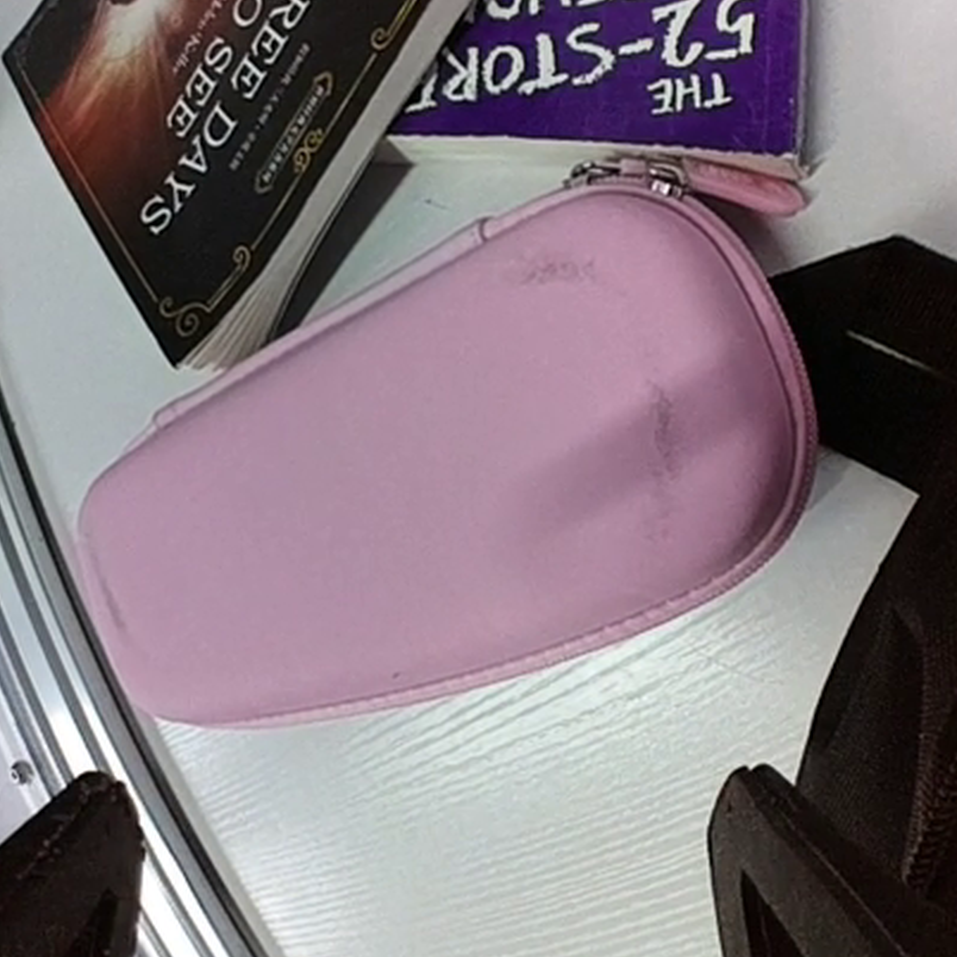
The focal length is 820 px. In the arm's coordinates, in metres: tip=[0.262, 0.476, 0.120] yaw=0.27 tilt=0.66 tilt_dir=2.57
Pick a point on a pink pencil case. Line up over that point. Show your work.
Pink pencil case: pixel (451, 474)
Going straight down, the gripper lands at: (622, 644)
Error right in the image ≈ -0.036 m
Error up in the image ≈ 0.037 m
Image right, in the arm's axes = (cos(yaw), sin(yaw)) = (cos(0.27), sin(0.27)) = (0.964, 0.267)
Image up, in the arm's axes = (-sin(yaw), cos(yaw)) = (-0.267, 0.964)
Move = error right · image right + error up · image up = -0.036 · (0.964, 0.267) + 0.037 · (-0.267, 0.964) = (-0.045, 0.026) m
New position = tip + move = (0.262, 0.476) + (-0.045, 0.026) = (0.217, 0.502) m
Length of the move = √((-0.045)² + 0.026²) = 0.052 m
Lined up before moving (within 0.02 m)? 0.052 ≥ 0.02, so no
